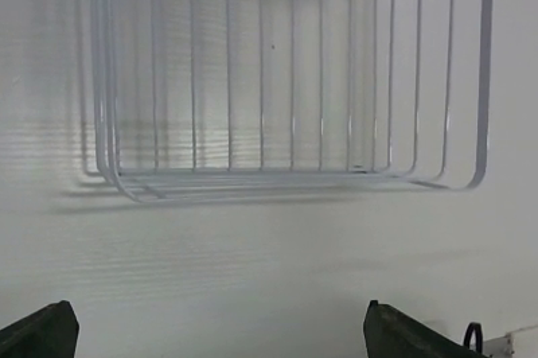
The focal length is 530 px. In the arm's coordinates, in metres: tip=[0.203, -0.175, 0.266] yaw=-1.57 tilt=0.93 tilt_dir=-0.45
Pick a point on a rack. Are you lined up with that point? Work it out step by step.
Rack: pixel (268, 66)
Spot straight below the gripper: (46, 255)
Error right in the image: about 0.182 m
Error up in the image: about 0.153 m
Image right, in the arm's axes = (cos(yaw), sin(yaw)) = (cos(-1.57), sin(-1.57)) = (0.001, -1.000)
Image up, in the arm's axes = (-sin(yaw), cos(yaw)) = (1.000, 0.001)
Move = error right * image right + error up * image up = 0.182 * (0.001, -1.000) + 0.153 * (1.000, 0.001) = (0.153, -0.182) m
Goal = tip + move = (0.203, -0.175) + (0.153, -0.182) = (0.356, -0.357) m
Length of the move = sqrt(0.153^2 + (-0.182)^2) = 0.238 m
Lined up (within 0.02 m)? 0.238 >= 0.02, so no
